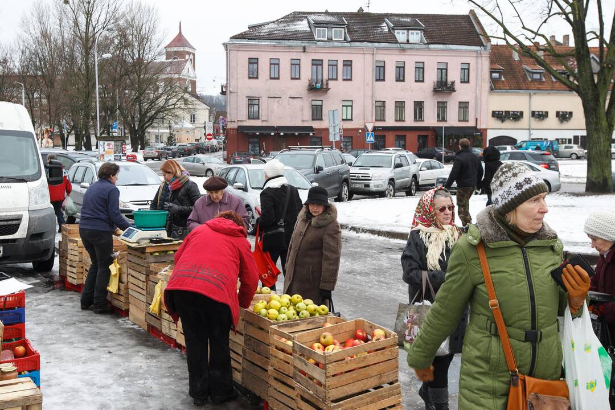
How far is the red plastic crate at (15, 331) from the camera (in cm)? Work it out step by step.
Opposite edges: (3, 333), (25, 330)
Actual size ≈ 18.7 cm
Size in pixels = √((25 − 3)² + (333 − 330)²) = 22 px
Focal length ≈ 650 px
Distance from the camera = focal length × actual size ÷ size in pixels = 650 × 18.7 ÷ 22 = 552.5 cm
